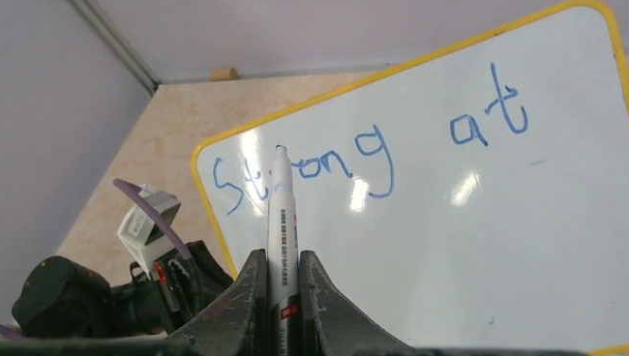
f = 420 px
The spot at 302,14 sits 670 mm from the camera.
In camera coordinates, the spot at 163,181 has a depth of 713 mm.
From the lens, the spot at 550,252 is about 324 mm away.
Relative to the camera, the spot at 457,67 sits at a depth of 329 mm.
Between the spot at 404,98 and the spot at 270,100, the lens is nearest to the spot at 404,98.
From the lens, the spot at 6,217 is about 685 mm away.
The spot at 457,67 and the spot at 163,181 sit about 542 mm from each other.
